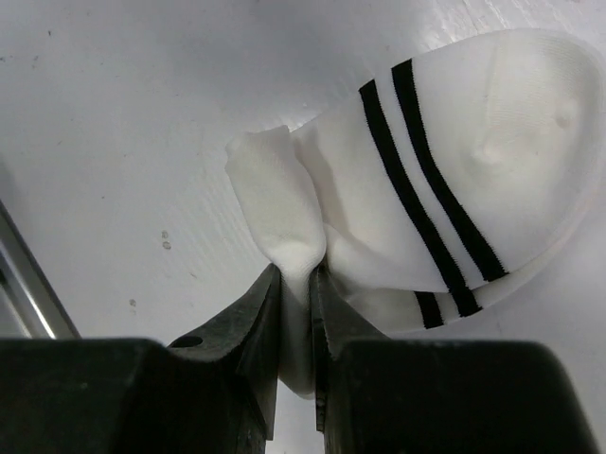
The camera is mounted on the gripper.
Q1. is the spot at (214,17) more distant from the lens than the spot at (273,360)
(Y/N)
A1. Y

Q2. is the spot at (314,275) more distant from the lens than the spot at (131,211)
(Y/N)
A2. N

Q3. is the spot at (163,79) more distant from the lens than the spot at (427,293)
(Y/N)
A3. Y

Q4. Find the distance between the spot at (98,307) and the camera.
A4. About 20 centimetres

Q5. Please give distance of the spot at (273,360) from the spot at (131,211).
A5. About 12 centimetres

